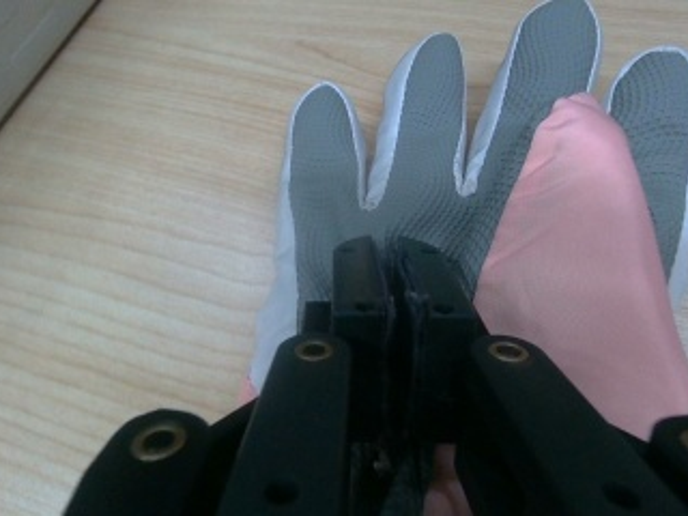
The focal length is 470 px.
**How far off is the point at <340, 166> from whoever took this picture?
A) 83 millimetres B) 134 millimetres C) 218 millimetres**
B

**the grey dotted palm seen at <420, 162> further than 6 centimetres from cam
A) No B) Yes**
B

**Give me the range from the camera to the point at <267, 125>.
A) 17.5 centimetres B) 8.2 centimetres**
A

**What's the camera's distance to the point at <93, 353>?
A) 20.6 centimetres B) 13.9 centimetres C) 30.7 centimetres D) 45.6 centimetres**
B

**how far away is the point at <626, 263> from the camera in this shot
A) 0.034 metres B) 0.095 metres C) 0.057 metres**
B

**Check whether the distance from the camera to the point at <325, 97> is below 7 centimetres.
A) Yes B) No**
B

